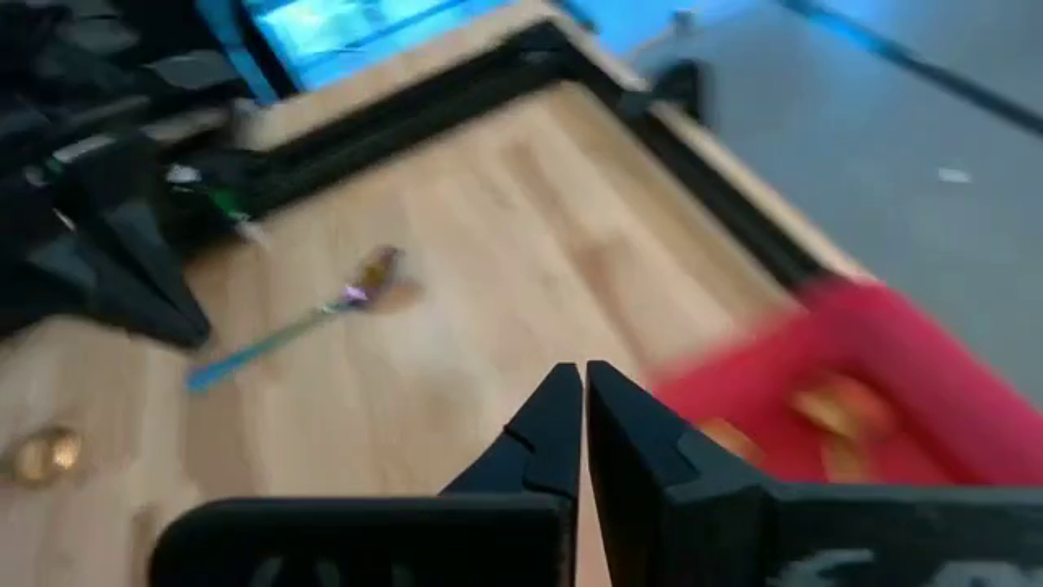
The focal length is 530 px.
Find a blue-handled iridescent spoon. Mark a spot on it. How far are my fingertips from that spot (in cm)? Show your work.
Where the fingertips would meet: at (582, 383), depth ≈ 10.9 cm
Blue-handled iridescent spoon: at (375, 278), depth ≈ 37.4 cm
Ahead = object depth - fingertip depth = 37.4 - 10.9 = 26.5 cm
Right of the fingertips ≈ -12.0 cm
Down from the fingertips ≈ -2.9 cm
Straight-line distance = √(ahead² + right² + down²) = √(26.5² + (-12.0)² + (-2.9)²) = 29.2 cm
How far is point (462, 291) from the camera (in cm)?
35.9
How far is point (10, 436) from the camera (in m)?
0.375
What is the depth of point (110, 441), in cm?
35.2
